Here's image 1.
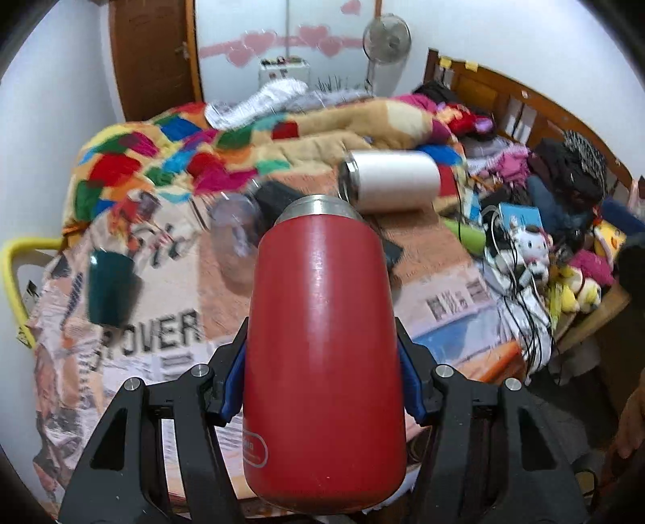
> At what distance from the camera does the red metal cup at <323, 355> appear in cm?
7.0 centimetres
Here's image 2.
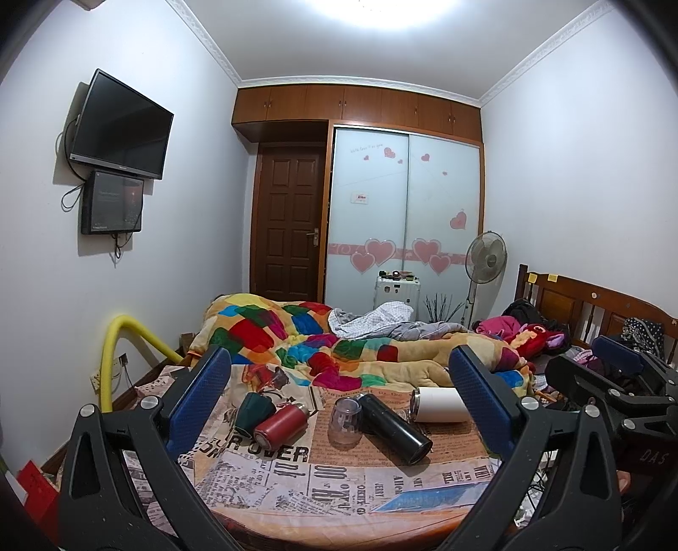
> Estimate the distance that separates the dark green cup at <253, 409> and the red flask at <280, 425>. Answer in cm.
6.8 centimetres
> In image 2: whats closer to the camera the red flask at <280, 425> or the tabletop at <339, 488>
the tabletop
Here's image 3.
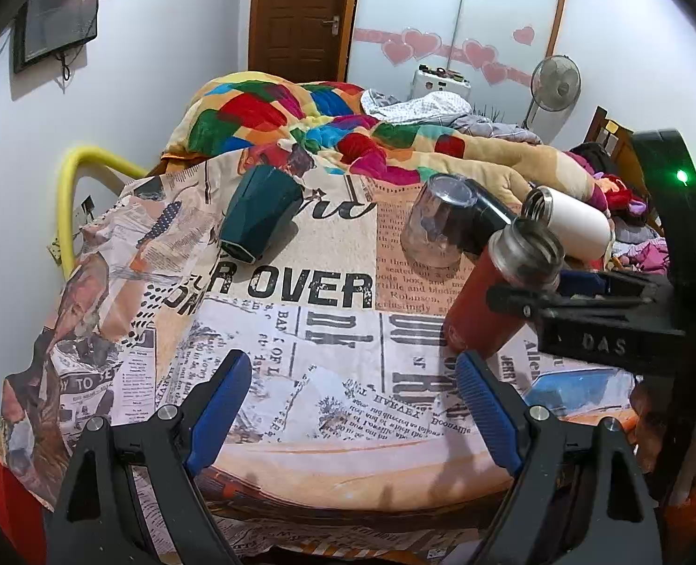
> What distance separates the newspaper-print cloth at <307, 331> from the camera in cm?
24.7 centimetres
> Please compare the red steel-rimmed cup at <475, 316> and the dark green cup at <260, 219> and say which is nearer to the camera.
the red steel-rimmed cup
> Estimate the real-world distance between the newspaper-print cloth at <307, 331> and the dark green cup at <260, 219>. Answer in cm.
11.5 centimetres
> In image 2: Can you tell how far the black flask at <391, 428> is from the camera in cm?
43.2 centimetres
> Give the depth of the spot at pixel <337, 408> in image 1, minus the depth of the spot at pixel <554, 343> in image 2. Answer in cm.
-84.6 centimetres
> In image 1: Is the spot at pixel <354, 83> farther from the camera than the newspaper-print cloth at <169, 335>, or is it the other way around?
the spot at pixel <354, 83>
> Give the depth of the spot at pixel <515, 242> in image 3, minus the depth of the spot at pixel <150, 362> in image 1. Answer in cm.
-5.5 centimetres
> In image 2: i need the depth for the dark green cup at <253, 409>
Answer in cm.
45.9 centimetres
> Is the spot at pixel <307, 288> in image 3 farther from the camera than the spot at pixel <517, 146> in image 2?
no
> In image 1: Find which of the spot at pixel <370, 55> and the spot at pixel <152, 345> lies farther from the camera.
the spot at pixel <370, 55>
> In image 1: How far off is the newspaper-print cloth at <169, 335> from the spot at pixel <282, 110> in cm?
73.7 centimetres
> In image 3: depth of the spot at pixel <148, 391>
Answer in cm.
22.5 centimetres
